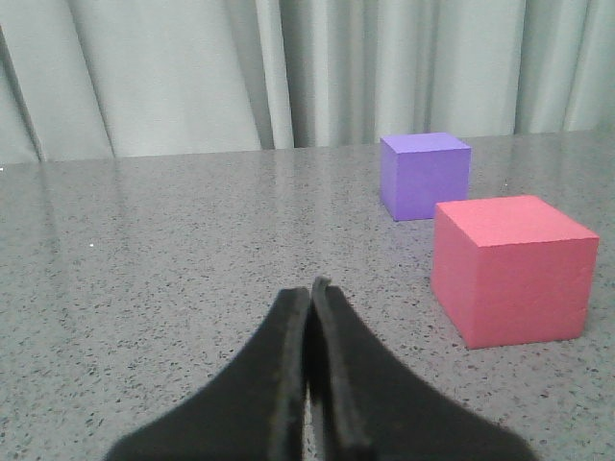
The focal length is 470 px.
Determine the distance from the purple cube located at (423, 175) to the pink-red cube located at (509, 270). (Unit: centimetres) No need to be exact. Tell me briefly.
17 cm or so.
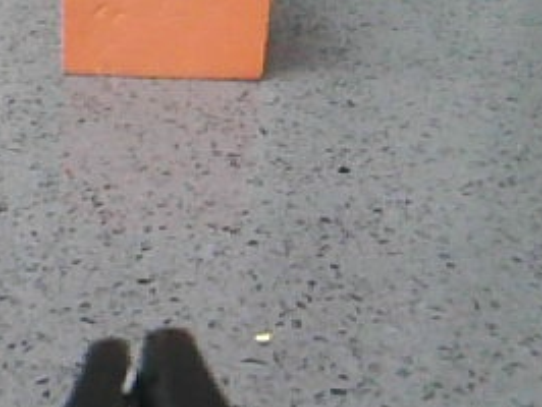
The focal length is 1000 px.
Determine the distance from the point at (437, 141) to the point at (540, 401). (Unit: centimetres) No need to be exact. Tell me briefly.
10 cm or so.
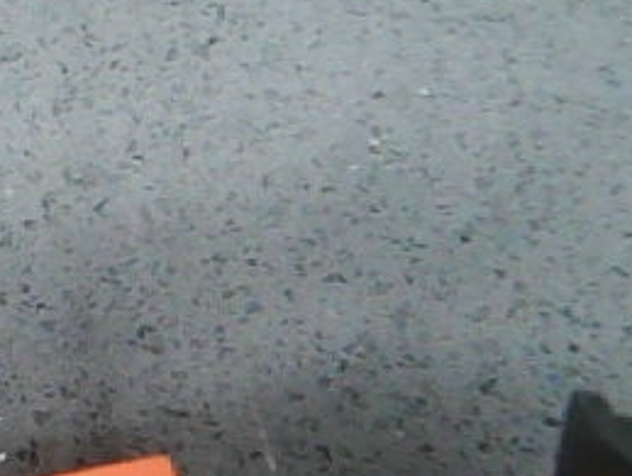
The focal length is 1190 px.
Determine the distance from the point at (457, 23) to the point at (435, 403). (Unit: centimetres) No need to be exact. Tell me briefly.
9 cm or so.
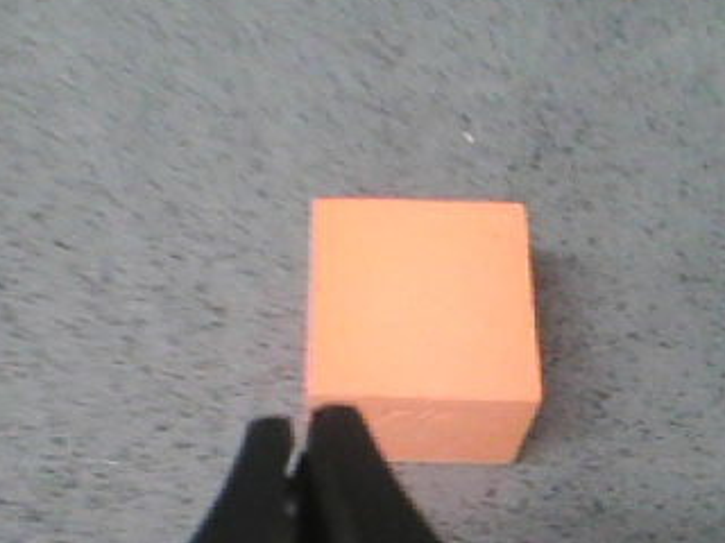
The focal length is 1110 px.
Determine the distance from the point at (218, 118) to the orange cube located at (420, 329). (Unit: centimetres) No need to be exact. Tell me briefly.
14 cm or so.
